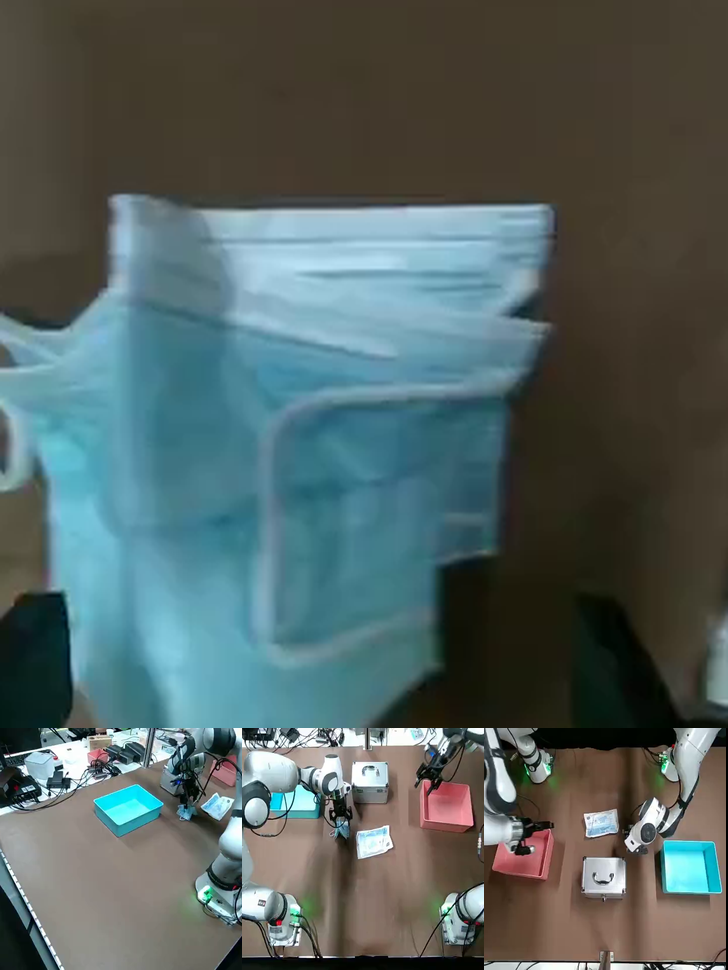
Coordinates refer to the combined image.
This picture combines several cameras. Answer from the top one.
**Question:** Looking at this photo, what's the depth of the used mask at (288, 448) in meters?
**Answer:** 0.178

**Question:** The point at (373, 188) — depth in meters?
**Answer:** 0.159

**Question:** The point at (448, 719) and the point at (380, 102): which one is nearer to the camera?
**Answer:** point at (380, 102)

**Question:** What's the camera's distance to the point at (176, 482) in meters?
**Answer:** 0.172

**Question:** The point at (501, 685) — depth in meters?
**Answer:** 0.245

**Question:** What's the z-distance of the point at (335, 76) from the camera in meters?
**Answer:** 0.147

**Question:** I'd like the distance from the camera to the point at (235, 221). In meters, please.
**Answer:** 0.160

**Question:** Distance from the point at (448, 719) to the used mask at (288, 448) in meters?
**Answer:** 0.117

